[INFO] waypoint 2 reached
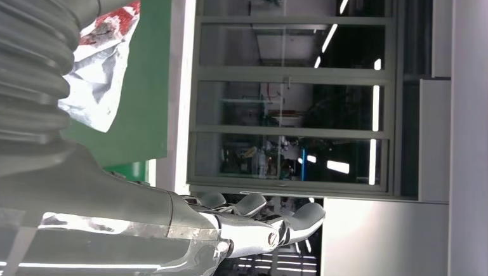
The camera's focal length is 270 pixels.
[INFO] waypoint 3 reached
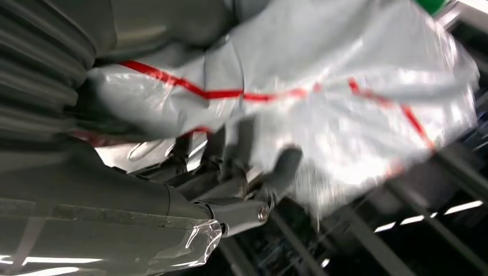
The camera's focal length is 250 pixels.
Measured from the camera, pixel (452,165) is 8.2 ft away.
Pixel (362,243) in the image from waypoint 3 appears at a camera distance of 7.6 ft.
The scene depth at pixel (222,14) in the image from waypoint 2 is 9.6 ft.
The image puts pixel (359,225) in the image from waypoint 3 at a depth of 7.9 ft.
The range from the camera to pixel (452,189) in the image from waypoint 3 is 8.1 ft.
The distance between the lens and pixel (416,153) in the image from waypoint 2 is 7.7 ft.
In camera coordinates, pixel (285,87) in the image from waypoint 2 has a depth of 9.0 ft.
